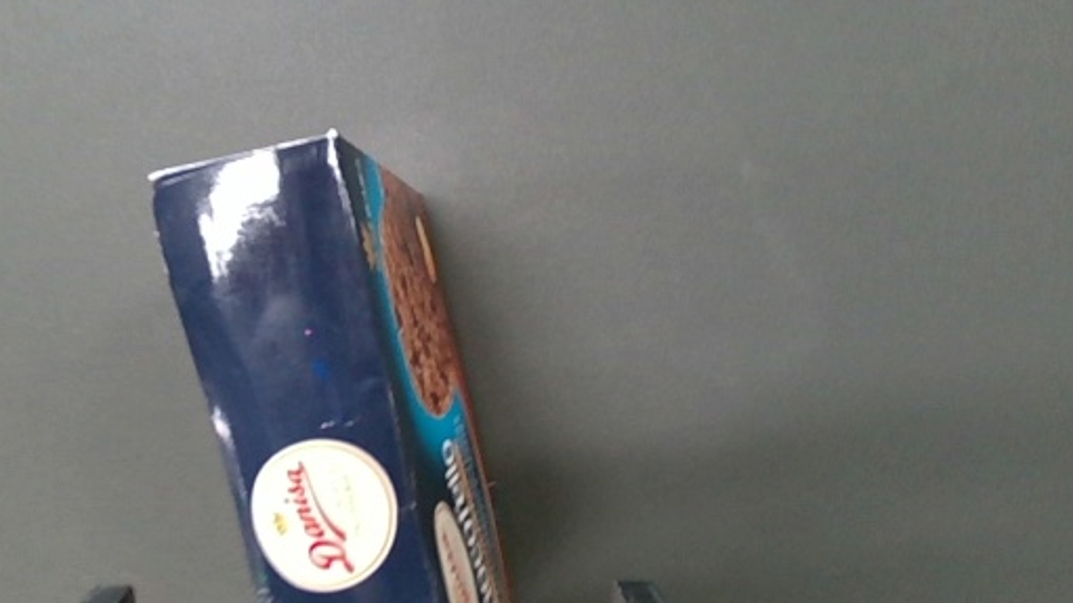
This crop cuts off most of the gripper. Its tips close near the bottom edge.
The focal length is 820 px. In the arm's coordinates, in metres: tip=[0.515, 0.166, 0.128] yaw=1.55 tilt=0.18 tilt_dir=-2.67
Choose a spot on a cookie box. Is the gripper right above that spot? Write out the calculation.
Cookie box: pixel (341, 480)
Going straight down, the gripper lands at: (367, 583)
Error right in the picture ≈ -0.004 m
Error up in the picture ≈ 0.022 m
Picture right, in the arm's axes = (cos(yaw), sin(yaw)) = (cos(1.55), sin(1.55)) = (0.021, 1.000)
Picture up, in the arm's axes = (-sin(yaw), cos(yaw)) = (-1.000, 0.021)
Move = error right × picture right + error up × picture up = -0.004 × (0.021, 1.000) + 0.022 × (-1.000, 0.021) = (-0.022, -0.004) m
Target = tip + move = (0.515, 0.166) + (-0.022, -0.004) = (0.493, 0.162) m
Length of the move = √((-0.022)² + (-0.004)²) = 0.022 m
Lined up (within 0.02 m)? 0.022 ≥ 0.02, so no
